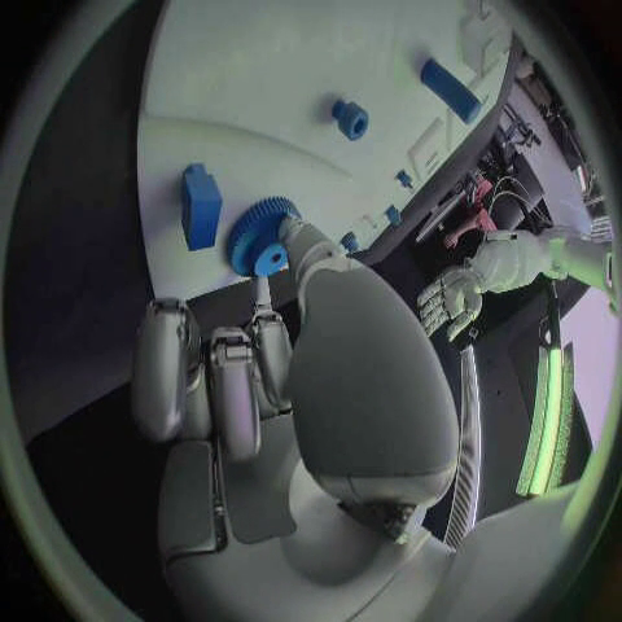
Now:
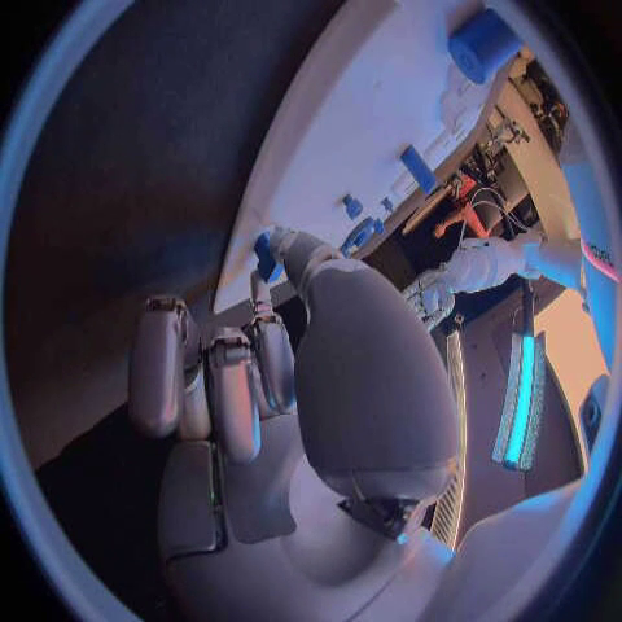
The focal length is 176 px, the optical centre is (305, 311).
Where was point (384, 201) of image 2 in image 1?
[400, 174]
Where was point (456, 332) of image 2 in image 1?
[471, 346]
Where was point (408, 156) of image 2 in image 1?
[434, 76]
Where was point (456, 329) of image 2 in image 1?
[471, 343]
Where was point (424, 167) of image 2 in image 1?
[457, 88]
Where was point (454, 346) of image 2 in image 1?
[468, 361]
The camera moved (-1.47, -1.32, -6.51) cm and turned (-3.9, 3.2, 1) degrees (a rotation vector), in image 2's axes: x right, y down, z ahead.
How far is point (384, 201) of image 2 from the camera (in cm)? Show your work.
Same point in image 1: (400, 174)
Lens distortion: too large to triangulate
Estimated depth ≈ 23.9 cm
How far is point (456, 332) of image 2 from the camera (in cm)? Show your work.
Same point in image 1: (471, 346)
Lens distortion: too large to triangulate
Estimated depth ≈ 217.0 cm
